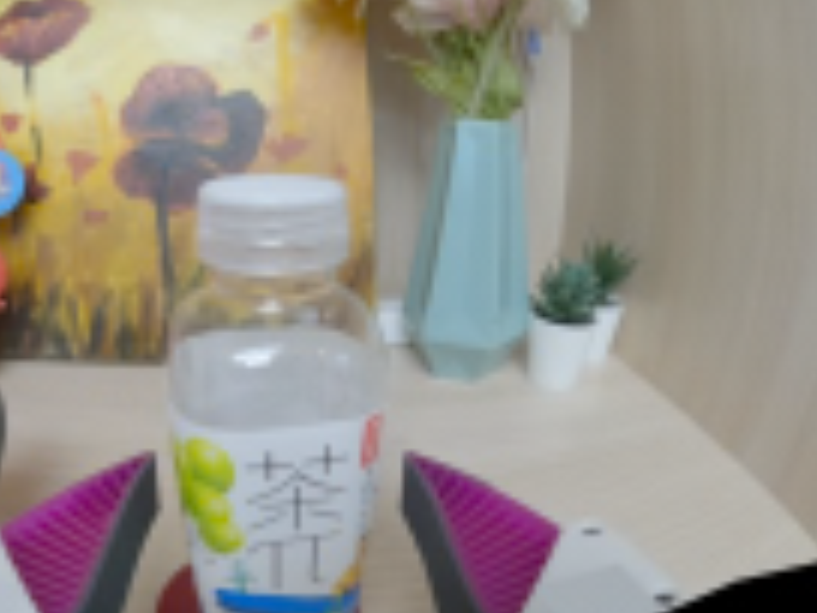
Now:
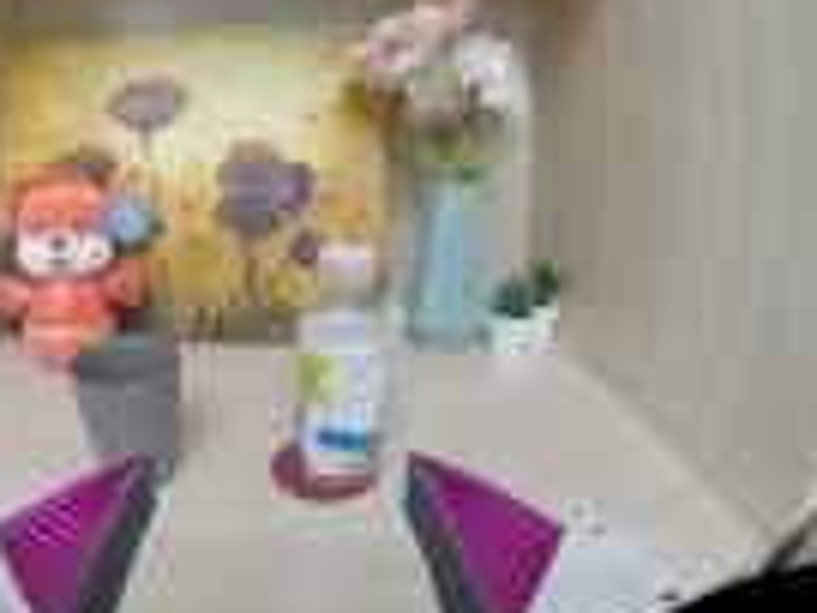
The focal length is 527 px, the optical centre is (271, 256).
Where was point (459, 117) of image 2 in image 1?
[482, 16]
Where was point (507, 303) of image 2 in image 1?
[557, 303]
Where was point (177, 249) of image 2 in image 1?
[64, 225]
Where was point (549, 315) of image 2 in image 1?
[612, 319]
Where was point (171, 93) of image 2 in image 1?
[65, 9]
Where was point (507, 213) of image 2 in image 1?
[541, 177]
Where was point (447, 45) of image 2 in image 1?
out of view
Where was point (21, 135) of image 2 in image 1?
out of view
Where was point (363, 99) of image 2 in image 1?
out of view
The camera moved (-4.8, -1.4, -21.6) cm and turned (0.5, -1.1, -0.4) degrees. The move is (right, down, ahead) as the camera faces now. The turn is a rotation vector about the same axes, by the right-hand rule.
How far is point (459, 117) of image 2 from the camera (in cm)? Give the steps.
Same point in image 1: (482, 16)
Lens distortion: too large to triangulate
Depth by eye ≈ 54.7 cm
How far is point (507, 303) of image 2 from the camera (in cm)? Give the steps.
Same point in image 1: (557, 303)
Lens distortion: too large to triangulate
Depth by eye ≈ 58.6 cm
